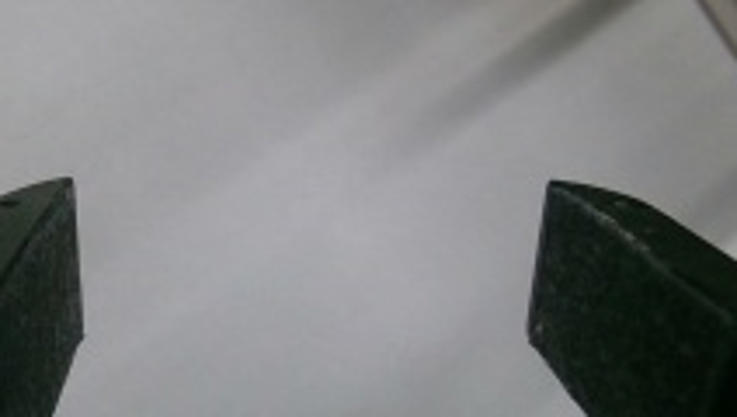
Distance of point (196, 213) from the lens (inches)? No need to be exact. About 7 inches from the camera.
Work out how far point (81, 178) is from the camera's viewpoint. In inches, please. No need to be exact. It's roughly 7 inches from the lens.
How far is point (359, 105) from where the picture was taken (inches)? No need to be exact. Estimated at 8 inches.
What's the z-distance of point (185, 161) from the camera (inches)? No need to be exact. 7 inches.
Looking at this photo, what's the depth of point (391, 199) (inches)? No need to be exact. I'd estimate 8 inches.
What's the distance to point (78, 5) from the camera position (inches)? No need to be exact. I'd estimate 8 inches.
